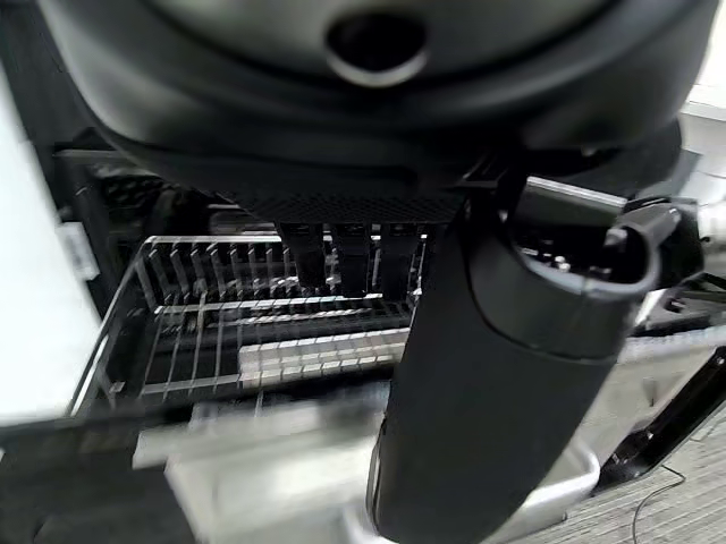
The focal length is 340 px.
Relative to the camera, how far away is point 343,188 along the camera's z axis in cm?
7.2

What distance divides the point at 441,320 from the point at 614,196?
0.136ft

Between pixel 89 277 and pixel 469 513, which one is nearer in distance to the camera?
pixel 469 513

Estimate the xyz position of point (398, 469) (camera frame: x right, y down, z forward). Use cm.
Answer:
(0.6, 5.5, 10.3)

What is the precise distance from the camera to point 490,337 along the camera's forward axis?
7.2 cm

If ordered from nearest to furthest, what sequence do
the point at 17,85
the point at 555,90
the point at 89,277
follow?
the point at 555,90
the point at 17,85
the point at 89,277

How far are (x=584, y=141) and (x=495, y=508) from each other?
91 millimetres

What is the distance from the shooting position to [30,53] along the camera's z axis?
0.287 meters

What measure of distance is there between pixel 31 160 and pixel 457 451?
1.534 ft

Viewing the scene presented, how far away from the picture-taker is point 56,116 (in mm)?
319

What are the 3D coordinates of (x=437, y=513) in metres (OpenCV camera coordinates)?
(0.017, 0.067, 0.101)

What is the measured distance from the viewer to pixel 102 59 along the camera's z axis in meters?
0.051

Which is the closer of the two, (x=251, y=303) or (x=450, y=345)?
(x=450, y=345)

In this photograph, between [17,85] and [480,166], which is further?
[17,85]

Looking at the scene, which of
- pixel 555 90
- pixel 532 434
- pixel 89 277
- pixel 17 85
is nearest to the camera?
pixel 555 90

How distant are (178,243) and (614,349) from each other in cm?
47.1

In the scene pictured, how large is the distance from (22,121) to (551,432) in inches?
18.84

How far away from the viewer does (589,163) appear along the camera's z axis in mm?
63

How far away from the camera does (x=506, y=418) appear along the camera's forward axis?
0.257ft

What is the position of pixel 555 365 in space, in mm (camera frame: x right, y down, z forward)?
(35, 16, 70)

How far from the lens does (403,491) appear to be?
0.104 metres

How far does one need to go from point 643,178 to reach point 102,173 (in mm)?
461

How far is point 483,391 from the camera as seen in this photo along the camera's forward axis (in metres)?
0.077
